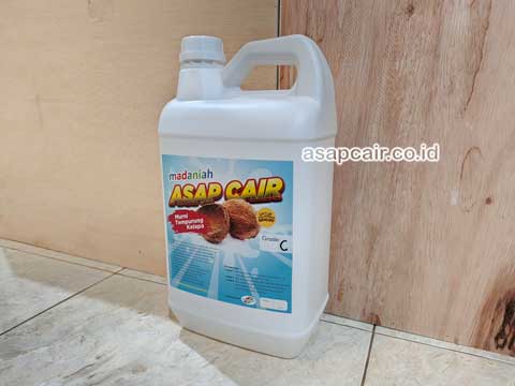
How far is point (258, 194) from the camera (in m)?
0.318
